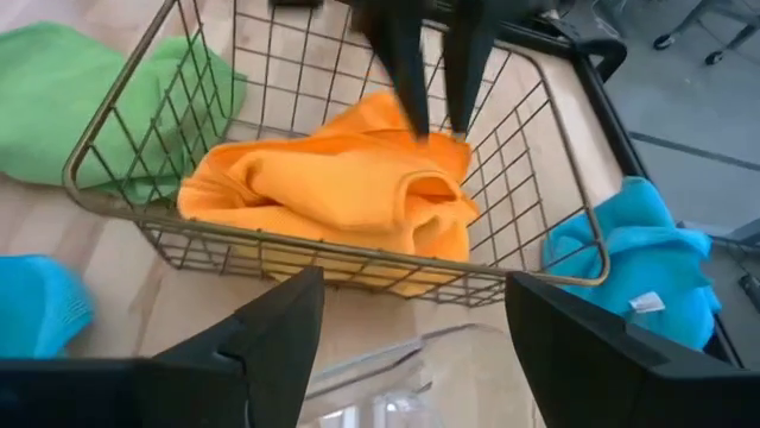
Would the blue towel near column 658, row 251 need to move right or left in this photo to end up aligned with the gripper?
Left.
Please identify whether the cloth near column 352, row 186 or the green towel near column 59, row 69 is closer to the gripper's fingertips.
The cloth.
As seen in the frame, should the blue towel near column 658, row 251 be carried up or down to reach the green towel near column 59, row 69?
Up.
